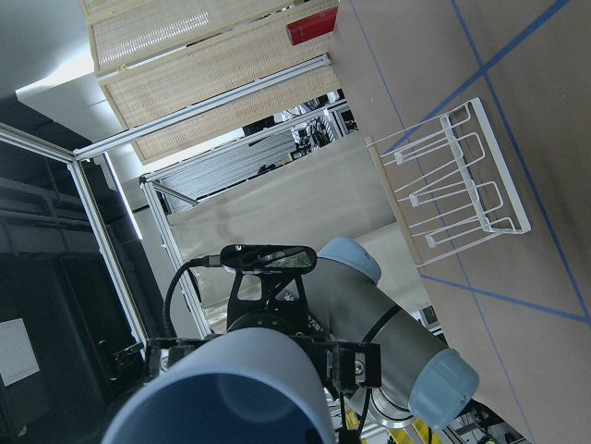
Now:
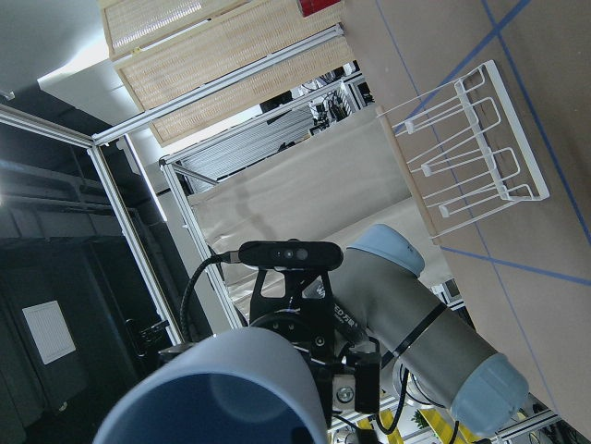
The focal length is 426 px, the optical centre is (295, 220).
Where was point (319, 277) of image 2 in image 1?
moved
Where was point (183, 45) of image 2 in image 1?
[170, 65]
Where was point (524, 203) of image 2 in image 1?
[506, 235]
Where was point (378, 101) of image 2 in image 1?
[362, 129]
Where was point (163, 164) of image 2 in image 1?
[144, 181]
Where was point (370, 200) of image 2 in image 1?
[351, 225]
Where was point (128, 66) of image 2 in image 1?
[113, 82]
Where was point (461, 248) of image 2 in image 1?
[441, 276]
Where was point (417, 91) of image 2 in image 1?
[402, 122]
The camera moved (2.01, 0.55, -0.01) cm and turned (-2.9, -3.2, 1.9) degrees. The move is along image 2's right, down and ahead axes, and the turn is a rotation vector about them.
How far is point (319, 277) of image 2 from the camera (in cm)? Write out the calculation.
Match in image 1: it moved, so can't triangulate
Depth by eye ~ 39.5 cm
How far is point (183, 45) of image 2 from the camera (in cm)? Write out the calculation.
Match in image 1: (170, 65)
Lens distortion: small
Corrected for the turn = (170, 65) rotated by (2.9, 3.2, -1.9) degrees = (188, 47)
Shift in x = 188 - 183 = 5 px, too small to triangulate
Depth by eye ~ 165.8 cm
